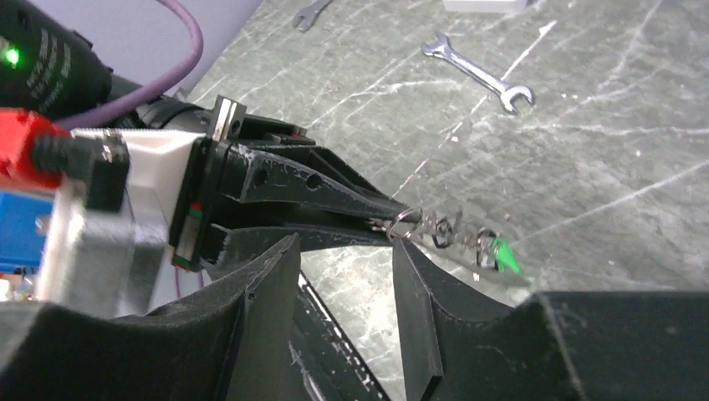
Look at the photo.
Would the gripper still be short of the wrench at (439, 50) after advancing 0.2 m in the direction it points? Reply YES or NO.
YES

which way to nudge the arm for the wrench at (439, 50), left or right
right

